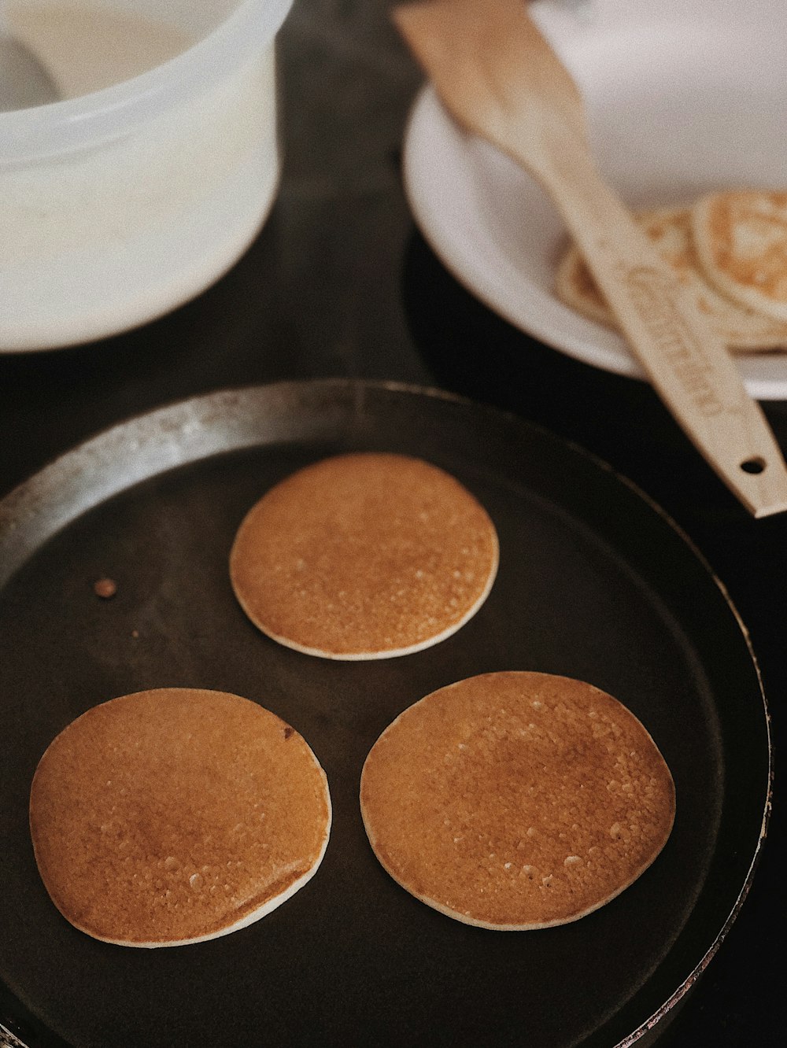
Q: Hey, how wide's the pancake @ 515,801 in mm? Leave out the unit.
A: 98
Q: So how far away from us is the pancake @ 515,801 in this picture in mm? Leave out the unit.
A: 449
